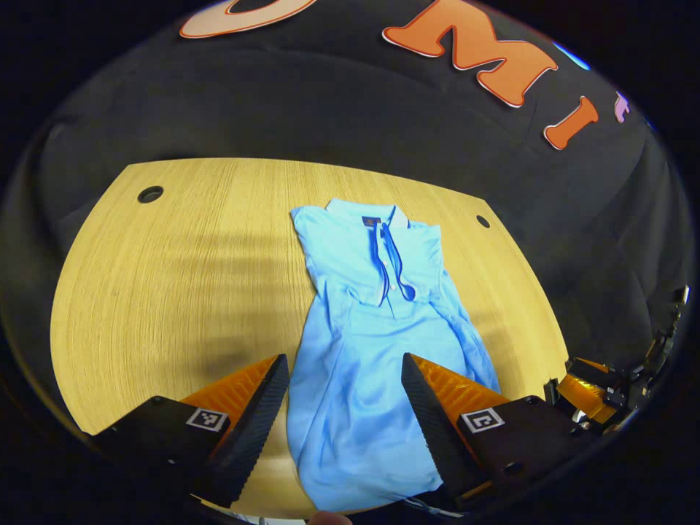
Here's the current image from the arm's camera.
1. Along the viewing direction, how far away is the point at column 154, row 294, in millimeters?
Around 225 mm
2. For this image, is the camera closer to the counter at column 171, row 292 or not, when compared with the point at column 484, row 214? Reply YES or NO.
YES
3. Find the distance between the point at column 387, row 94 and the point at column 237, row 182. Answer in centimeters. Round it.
Around 36 cm
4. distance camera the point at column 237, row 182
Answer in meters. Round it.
Around 0.39 m
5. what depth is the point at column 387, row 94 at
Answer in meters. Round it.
Around 0.34 m
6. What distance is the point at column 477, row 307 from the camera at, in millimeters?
Around 382 mm
